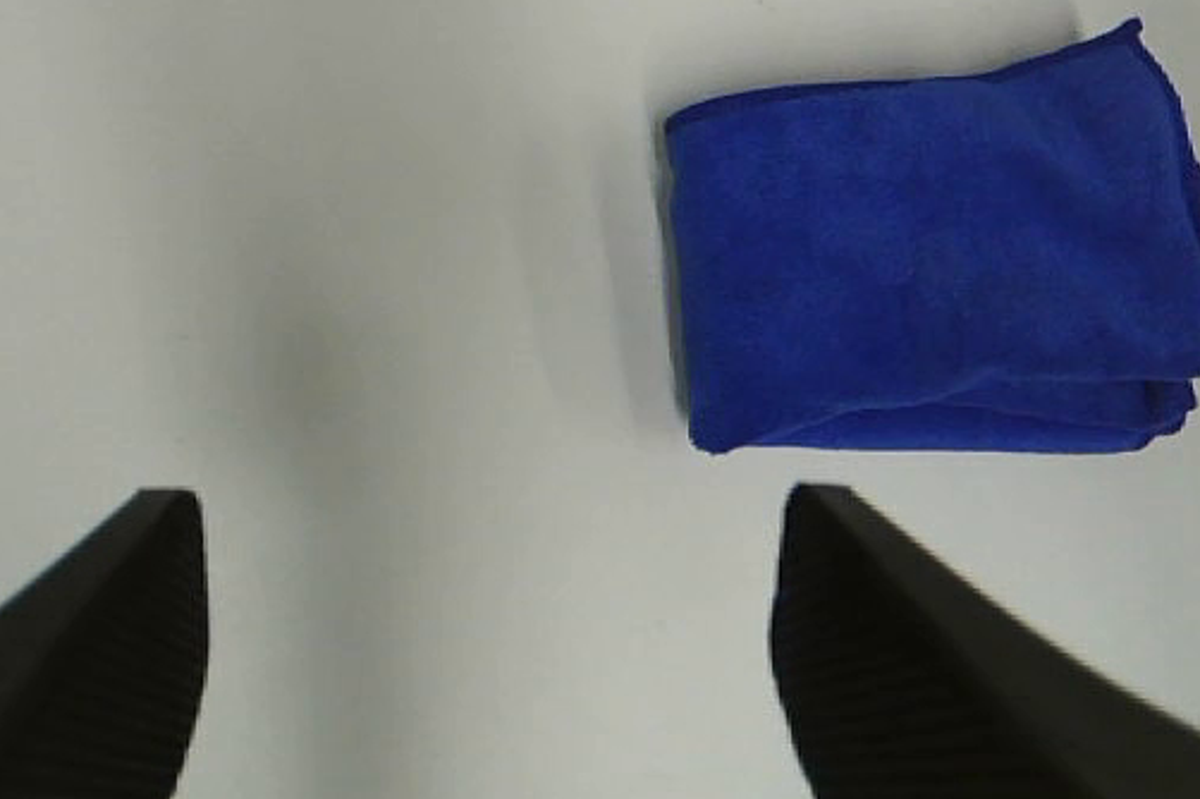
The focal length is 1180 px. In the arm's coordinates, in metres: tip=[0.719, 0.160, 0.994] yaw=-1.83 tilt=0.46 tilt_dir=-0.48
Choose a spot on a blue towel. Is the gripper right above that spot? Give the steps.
Blue towel: pixel (986, 259)
Going straight down, the gripper lands at: (381, 429)
Gap right in the image ≈ 0.183 m
Gap up in the image ≈ 0.057 m
Image right, in the arm's axes = (cos(yaw), sin(yaw)) = (cos(-1.83), sin(-1.83)) = (-0.256, -0.967)
Image up, in the arm's axes = (-sin(yaw), cos(yaw)) = (0.967, -0.256)
Move = gap right × image right + gap up × image up = 0.183 × (-0.256, -0.967) + 0.057 × (0.967, -0.256) = (0.008, -0.192) m
Target = tip + move = (0.719, 0.160) + (0.008, -0.192) = (0.727, -0.032) m
Distance to move = √(0.008² + (-0.192)²) = 0.192 m
Lined up (within 0.02 m)? 0.192 ≥ 0.02, so no
